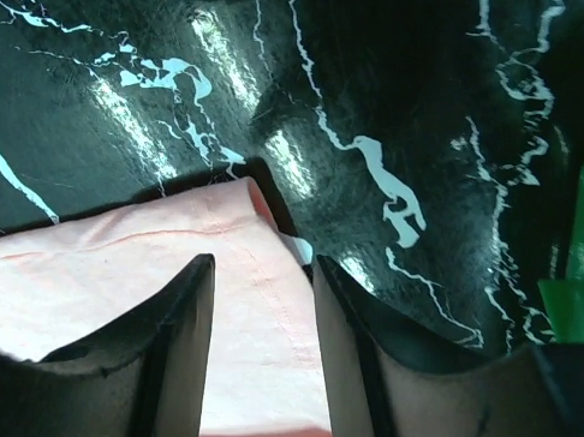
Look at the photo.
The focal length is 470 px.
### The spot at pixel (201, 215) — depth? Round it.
about 7 inches

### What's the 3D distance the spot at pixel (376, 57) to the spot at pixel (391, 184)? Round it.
about 2 inches

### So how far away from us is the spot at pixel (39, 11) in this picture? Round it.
about 5 inches

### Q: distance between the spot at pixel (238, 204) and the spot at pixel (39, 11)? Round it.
about 4 inches

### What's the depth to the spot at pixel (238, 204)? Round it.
about 7 inches

